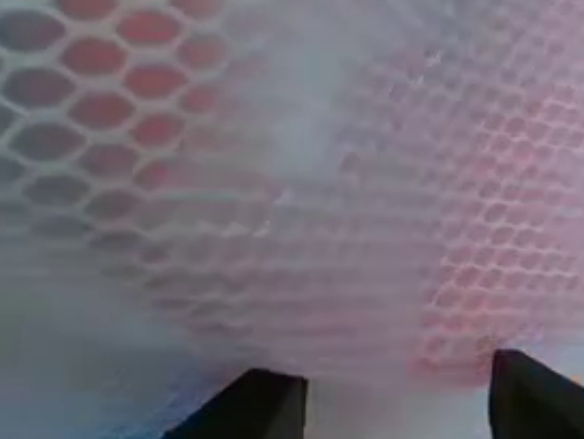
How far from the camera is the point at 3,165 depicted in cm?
7.8

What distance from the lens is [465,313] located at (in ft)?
0.38

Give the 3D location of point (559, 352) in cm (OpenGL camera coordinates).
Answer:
(5.2, -2.6, -13.0)

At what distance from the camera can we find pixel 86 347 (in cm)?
8.8

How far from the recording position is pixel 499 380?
9.5 cm

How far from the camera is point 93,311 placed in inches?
3.42

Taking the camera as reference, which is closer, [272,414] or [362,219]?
[272,414]

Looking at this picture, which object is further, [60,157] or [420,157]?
[420,157]

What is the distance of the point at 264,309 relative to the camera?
0.10 meters

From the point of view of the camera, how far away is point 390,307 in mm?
106

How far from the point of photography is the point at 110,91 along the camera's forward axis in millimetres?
81

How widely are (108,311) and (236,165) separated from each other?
0.02m

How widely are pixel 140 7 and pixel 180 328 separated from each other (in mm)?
40

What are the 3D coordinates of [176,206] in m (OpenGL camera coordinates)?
(-0.014, 0.001, -0.087)

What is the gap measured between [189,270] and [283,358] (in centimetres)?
2.0

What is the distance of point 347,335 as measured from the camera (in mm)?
103

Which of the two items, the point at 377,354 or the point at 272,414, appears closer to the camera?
the point at 272,414

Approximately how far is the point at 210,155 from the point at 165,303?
0.02 meters

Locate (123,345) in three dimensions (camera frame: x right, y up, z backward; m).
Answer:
(-0.022, -0.016, -0.090)
